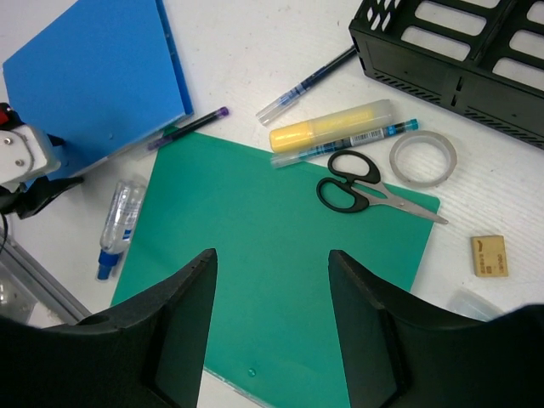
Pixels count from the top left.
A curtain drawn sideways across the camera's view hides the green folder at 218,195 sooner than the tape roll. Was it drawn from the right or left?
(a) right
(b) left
(b) left
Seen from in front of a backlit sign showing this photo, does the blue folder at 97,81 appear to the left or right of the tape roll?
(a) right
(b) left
(b) left
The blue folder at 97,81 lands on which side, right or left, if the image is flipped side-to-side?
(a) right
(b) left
(a) right
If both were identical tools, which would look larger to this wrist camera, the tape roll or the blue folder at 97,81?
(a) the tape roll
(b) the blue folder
(a) the tape roll
